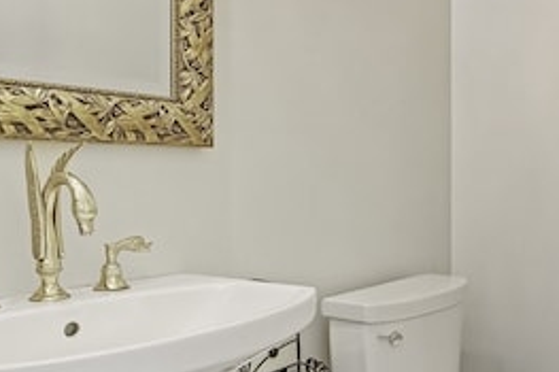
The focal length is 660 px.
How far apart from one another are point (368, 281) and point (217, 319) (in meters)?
0.70

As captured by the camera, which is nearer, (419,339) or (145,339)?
(145,339)

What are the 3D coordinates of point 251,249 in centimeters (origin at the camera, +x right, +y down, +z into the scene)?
(-5, 14, 150)

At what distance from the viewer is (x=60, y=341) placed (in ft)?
3.56

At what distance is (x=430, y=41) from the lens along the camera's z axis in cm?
200

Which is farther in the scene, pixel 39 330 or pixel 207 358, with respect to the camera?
pixel 39 330

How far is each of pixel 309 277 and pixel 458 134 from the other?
78cm

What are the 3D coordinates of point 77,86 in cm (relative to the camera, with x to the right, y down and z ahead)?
(-35, -18, 125)

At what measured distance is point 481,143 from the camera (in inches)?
79.6

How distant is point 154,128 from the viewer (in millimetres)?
1321

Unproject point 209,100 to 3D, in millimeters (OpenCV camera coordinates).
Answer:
(-135, -178, 1404)

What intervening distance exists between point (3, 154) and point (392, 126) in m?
1.05

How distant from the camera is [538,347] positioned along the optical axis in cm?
190

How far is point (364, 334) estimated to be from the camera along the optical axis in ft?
5.07

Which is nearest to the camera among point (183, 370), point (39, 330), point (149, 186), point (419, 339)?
point (183, 370)

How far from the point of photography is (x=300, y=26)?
1.61 m

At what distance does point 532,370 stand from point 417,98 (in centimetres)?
89

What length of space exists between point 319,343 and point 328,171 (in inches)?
17.0

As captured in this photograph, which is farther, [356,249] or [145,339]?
[356,249]

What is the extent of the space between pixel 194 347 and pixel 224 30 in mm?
810

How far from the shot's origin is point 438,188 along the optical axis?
2051 millimetres

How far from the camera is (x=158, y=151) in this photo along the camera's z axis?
1351 mm

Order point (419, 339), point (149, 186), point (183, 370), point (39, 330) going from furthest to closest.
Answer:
point (419, 339) > point (149, 186) > point (39, 330) > point (183, 370)
